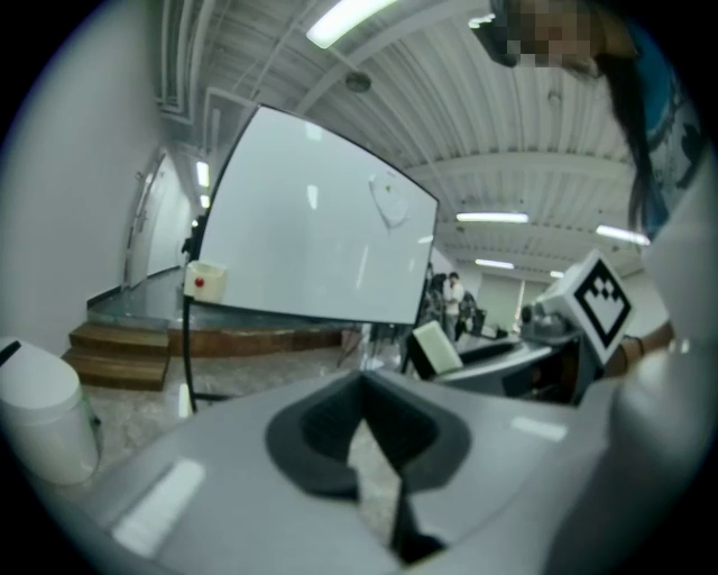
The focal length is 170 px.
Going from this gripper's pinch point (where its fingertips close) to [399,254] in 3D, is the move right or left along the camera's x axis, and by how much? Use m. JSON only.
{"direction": "right", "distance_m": 0.219}

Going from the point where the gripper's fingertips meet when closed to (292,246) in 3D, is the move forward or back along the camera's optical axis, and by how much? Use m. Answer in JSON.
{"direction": "forward", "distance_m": 0.556}

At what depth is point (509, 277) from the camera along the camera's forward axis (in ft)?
13.474

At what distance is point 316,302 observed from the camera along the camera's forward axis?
2.463 ft

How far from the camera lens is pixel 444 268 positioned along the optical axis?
4.258 meters

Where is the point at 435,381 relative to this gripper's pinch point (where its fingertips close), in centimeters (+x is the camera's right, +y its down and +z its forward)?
(4.9, 1.8, 0.3)

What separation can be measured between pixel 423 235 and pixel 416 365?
1.052 m

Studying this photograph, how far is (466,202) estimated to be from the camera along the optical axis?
2.654m

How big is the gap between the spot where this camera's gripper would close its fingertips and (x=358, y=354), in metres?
2.560

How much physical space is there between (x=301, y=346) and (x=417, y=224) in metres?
1.948

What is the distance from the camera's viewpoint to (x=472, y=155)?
62.79 inches

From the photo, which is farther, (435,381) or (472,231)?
(472,231)

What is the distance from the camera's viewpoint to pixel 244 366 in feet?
4.653

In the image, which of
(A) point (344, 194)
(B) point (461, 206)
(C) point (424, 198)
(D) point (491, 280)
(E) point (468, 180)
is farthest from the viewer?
(D) point (491, 280)

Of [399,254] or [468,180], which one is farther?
[468,180]

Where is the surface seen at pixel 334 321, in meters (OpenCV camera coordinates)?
(-0.127, 0.170, 0.816)

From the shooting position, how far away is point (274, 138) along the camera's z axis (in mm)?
543

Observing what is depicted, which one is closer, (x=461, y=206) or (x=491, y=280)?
(x=461, y=206)

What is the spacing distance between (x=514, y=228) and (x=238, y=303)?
4.521m

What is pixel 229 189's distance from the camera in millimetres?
504

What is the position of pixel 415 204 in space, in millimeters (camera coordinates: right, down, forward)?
(345, -518, 976)

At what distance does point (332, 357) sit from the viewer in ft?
6.946

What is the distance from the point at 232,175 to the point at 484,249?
555.4 cm

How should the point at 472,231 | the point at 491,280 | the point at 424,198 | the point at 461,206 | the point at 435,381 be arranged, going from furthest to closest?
the point at 491,280 > the point at 472,231 > the point at 461,206 > the point at 424,198 > the point at 435,381

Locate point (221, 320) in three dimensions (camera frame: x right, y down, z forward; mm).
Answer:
(-1584, 381, 1590)

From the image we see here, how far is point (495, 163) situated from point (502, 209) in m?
1.260

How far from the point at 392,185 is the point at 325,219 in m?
0.456
